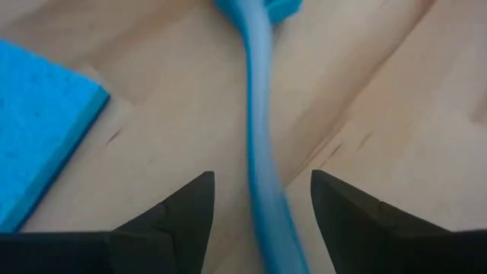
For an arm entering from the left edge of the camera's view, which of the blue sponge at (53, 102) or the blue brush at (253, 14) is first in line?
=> the blue sponge
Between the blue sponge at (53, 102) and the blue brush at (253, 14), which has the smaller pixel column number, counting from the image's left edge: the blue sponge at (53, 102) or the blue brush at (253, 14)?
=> the blue sponge
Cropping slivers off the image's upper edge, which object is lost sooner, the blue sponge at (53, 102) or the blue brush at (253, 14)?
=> the blue brush
